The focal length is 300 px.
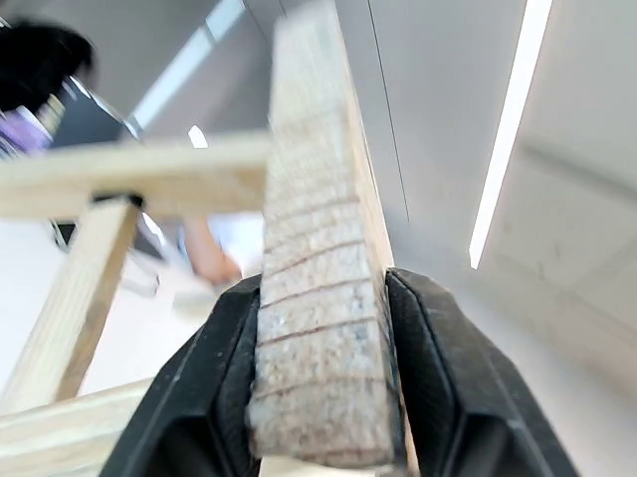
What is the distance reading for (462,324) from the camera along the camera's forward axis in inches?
2.37

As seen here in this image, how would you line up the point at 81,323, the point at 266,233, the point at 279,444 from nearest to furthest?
1. the point at 279,444
2. the point at 266,233
3. the point at 81,323

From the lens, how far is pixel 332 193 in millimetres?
80

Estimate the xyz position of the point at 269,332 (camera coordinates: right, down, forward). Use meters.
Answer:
(-0.013, 0.016, 0.066)

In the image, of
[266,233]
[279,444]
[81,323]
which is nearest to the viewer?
[279,444]

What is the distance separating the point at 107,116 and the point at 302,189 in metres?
0.82

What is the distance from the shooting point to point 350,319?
6.2 cm

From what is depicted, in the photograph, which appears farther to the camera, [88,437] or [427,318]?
[88,437]

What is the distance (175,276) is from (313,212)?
0.88 metres

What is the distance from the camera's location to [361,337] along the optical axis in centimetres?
6.0

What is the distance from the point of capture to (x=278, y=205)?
84 mm

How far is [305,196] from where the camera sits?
8.3 centimetres

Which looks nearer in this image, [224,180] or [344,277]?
[344,277]

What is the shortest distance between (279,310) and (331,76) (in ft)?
0.28

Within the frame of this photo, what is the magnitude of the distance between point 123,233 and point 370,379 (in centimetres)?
13.0

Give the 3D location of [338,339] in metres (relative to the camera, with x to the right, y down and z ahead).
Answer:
(0.002, 0.016, 0.061)

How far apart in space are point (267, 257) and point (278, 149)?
0.133ft

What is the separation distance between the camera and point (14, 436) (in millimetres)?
92

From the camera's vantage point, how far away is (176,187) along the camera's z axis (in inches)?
5.38

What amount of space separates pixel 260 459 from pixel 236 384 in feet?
0.06

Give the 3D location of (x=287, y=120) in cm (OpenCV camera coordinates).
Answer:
(-1.4, -4.7, 10.2)

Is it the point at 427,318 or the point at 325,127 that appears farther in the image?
the point at 325,127

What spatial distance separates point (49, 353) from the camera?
0.11 meters
